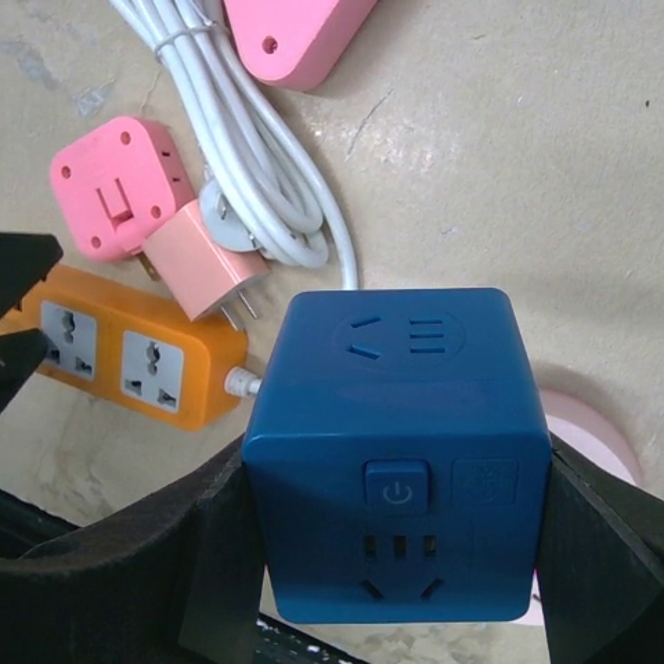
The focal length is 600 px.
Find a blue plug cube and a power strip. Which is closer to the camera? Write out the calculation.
Blue plug cube: pixel (396, 441), depth ≈ 11.0 cm
Power strip: pixel (151, 360), depth ≈ 28.3 cm
Compare the depths: 11.0 < 28.3
Closer: blue plug cube
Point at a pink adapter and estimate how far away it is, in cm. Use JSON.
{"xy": [293, 33], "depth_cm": 22.4}
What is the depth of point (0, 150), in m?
0.32
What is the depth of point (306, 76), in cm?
23.9
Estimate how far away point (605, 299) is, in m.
0.25
